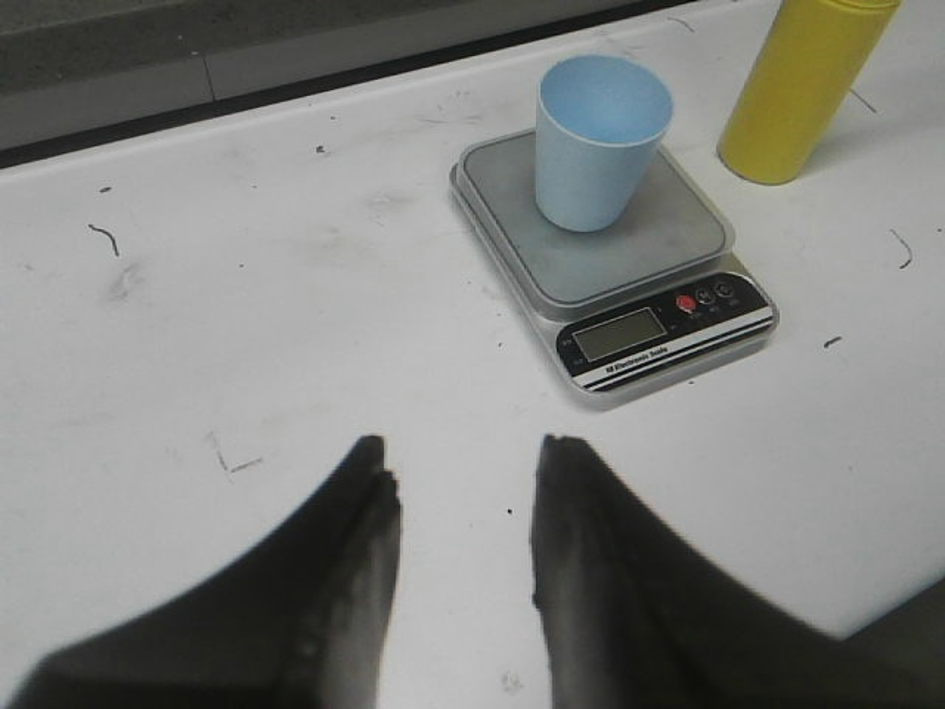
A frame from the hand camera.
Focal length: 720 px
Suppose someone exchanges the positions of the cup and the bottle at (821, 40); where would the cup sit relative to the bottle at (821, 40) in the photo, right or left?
right
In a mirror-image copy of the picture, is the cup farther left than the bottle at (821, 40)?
no
